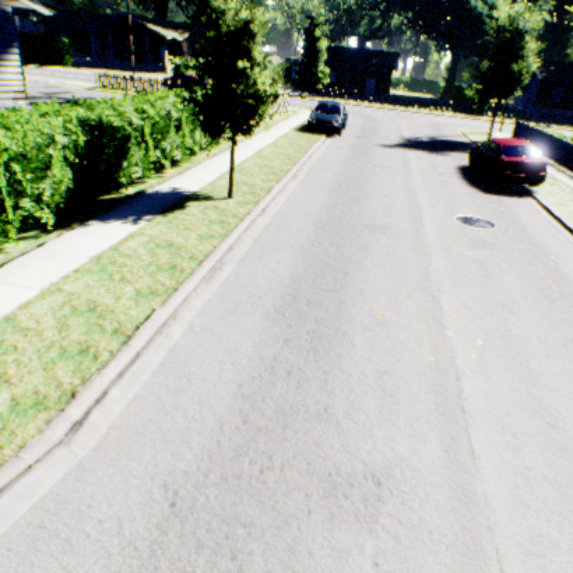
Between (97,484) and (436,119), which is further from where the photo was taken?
(436,119)

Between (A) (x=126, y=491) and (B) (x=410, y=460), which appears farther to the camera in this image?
(B) (x=410, y=460)

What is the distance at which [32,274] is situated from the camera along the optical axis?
7.92 m

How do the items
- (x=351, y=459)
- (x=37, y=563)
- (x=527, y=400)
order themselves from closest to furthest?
(x=37, y=563), (x=351, y=459), (x=527, y=400)

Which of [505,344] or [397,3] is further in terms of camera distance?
[397,3]

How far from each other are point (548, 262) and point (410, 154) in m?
12.8

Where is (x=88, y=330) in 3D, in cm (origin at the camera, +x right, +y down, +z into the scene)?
(-273, 60, 656)

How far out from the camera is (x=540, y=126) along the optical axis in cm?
4066

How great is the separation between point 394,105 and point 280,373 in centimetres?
4630

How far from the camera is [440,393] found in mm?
5869

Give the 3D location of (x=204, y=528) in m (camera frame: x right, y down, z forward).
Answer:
(-0.70, 2.12, 4.14)

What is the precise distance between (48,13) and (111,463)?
19482mm

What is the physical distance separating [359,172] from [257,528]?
1490cm

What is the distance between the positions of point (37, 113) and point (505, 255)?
1106 cm

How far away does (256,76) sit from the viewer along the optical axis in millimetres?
10877

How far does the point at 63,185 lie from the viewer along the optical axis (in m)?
9.75

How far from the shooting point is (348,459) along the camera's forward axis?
16.0 feet

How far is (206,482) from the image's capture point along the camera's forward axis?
4564mm

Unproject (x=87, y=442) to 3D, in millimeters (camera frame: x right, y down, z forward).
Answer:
(-2054, 1615, 4973)

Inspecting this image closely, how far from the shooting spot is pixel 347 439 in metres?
5.11

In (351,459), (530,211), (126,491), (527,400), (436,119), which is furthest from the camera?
(436,119)

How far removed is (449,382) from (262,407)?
260 cm

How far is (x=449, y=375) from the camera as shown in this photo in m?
6.22
